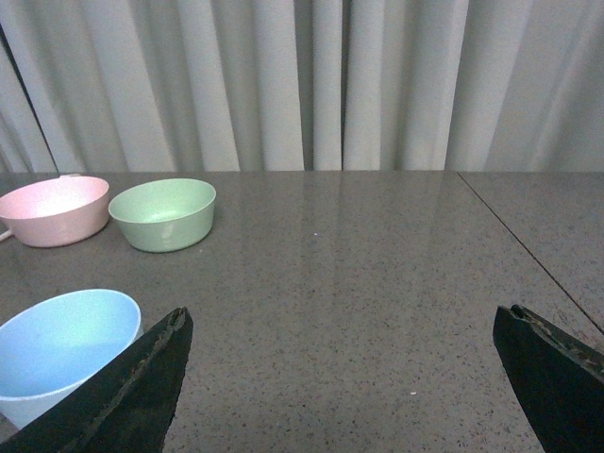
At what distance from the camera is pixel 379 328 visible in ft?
1.009

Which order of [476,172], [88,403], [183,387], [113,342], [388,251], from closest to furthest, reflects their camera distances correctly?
[88,403], [113,342], [183,387], [388,251], [476,172]

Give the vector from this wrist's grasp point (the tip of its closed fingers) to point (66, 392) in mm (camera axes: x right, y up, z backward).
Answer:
(-113, -49, -65)

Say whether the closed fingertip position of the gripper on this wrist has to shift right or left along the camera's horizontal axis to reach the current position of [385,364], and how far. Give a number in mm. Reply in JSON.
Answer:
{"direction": "right", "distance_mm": 53}

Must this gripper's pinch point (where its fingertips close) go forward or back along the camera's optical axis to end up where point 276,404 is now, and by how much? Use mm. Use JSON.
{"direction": "forward", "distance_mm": 148}

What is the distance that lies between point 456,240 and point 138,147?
19.94 inches

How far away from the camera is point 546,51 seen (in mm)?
555

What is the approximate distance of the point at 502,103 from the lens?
59.0 centimetres

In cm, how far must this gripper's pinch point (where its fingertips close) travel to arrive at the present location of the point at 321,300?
24.4

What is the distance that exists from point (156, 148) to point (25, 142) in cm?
20.8

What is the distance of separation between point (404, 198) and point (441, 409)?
0.336 m

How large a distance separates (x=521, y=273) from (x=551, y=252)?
0.222 ft

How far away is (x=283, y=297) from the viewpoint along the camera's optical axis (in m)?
0.344

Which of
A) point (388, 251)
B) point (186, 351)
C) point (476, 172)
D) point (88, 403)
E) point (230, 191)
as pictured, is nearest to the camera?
point (88, 403)

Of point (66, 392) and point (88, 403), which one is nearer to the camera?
point (88, 403)

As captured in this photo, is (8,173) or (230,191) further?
(8,173)

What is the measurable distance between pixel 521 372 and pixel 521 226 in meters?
0.432

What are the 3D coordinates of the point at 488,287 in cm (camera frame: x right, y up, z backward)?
(17.7, -5.4, -35.5)

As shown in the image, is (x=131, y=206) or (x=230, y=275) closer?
(x=230, y=275)

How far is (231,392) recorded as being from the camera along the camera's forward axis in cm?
25.7

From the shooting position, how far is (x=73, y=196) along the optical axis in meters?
0.484

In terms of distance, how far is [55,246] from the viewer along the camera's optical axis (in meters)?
0.422

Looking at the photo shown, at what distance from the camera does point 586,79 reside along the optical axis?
0.579 metres

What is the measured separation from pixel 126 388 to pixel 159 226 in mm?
332

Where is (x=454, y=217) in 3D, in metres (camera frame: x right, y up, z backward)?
(0.196, 0.017, -0.484)

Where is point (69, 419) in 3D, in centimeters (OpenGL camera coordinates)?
(-3.8, -3.1, -6.1)

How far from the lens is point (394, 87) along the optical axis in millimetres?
587
